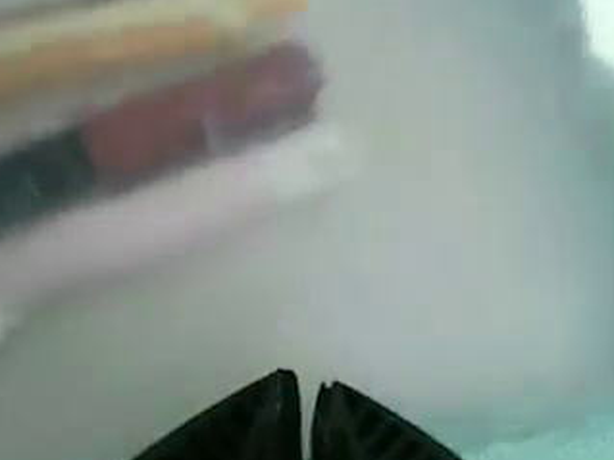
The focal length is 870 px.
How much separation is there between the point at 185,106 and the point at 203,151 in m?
0.010

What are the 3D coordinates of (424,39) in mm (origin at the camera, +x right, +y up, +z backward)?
(24, 38, -178)

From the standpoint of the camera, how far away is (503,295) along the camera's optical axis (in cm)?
16.7

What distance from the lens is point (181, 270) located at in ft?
0.561

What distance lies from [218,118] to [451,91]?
0.155ft

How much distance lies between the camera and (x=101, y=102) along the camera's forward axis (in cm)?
18.1

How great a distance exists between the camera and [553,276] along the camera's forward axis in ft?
0.552

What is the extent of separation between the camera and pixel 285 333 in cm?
16.6

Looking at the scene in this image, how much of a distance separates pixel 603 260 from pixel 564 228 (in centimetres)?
1.0

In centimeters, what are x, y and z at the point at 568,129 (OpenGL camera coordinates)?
(5.3, 2.0, -17.5)

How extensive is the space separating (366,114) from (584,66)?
0.151 ft

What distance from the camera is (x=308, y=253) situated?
0.559ft

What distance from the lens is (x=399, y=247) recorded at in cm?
16.9

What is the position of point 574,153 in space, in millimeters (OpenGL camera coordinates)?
(54, 16, -174)

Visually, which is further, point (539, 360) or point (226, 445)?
point (539, 360)

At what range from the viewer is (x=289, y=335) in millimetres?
166

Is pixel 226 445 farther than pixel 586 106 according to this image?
No

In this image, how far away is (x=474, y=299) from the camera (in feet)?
0.547

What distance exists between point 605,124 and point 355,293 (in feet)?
0.204

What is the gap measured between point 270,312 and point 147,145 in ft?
0.139

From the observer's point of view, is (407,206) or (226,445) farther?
(407,206)
